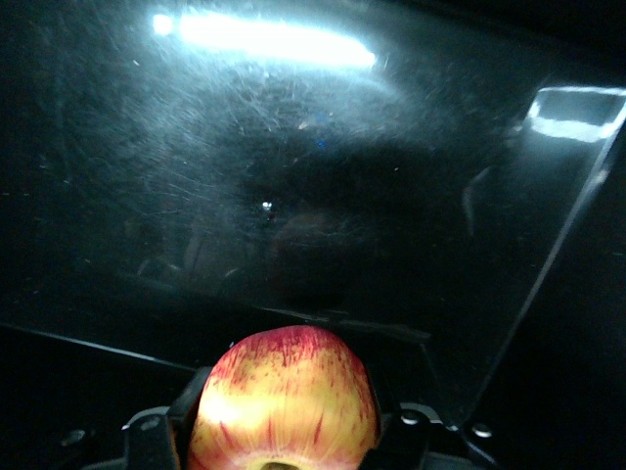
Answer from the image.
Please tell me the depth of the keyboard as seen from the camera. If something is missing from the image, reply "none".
none
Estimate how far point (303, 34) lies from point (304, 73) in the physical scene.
1.6 centimetres.
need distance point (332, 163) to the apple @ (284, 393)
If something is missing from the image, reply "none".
11.2 centimetres.
